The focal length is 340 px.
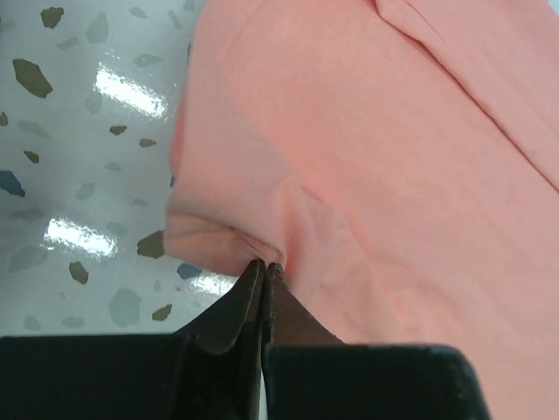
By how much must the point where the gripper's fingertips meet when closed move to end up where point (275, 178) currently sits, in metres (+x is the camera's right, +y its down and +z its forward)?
(0.002, -0.045, 0.060)

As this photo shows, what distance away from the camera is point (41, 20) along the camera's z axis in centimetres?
17.3

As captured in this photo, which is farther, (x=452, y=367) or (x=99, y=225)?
(x=99, y=225)

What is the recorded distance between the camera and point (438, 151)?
253 mm

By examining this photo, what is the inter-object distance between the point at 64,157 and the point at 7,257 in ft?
0.20

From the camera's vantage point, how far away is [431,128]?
0.25 m

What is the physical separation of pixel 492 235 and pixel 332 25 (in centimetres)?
20.6

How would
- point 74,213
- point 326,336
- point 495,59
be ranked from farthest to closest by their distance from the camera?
point 495,59 → point 74,213 → point 326,336

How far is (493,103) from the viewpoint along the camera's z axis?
0.859 ft

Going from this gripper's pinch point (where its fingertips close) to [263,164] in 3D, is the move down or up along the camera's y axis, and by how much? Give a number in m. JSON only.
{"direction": "up", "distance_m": 0.054}

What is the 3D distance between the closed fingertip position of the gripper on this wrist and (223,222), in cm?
5.2

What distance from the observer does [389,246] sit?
248mm

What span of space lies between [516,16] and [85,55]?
30.4cm

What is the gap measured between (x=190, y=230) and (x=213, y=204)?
0.02 m

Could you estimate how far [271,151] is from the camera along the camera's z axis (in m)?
0.22

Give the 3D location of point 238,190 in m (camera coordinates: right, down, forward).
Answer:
(-0.027, -0.013, 0.196)

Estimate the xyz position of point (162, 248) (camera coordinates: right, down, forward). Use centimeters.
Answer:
(-7.4, 2.1, 20.3)

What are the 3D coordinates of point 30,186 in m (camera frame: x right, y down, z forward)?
(-0.136, -0.014, 0.179)

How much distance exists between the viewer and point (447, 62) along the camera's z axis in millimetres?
243

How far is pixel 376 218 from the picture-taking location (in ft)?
0.80

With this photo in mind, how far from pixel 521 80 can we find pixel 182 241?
285mm

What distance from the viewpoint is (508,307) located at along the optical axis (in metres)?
0.29

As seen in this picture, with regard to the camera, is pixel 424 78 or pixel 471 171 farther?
pixel 471 171

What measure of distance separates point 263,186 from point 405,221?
0.12 meters

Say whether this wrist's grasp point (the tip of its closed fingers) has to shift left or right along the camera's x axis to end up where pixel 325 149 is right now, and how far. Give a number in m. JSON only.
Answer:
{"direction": "right", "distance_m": 0.035}

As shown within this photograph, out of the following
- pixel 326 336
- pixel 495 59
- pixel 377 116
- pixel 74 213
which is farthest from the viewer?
pixel 495 59
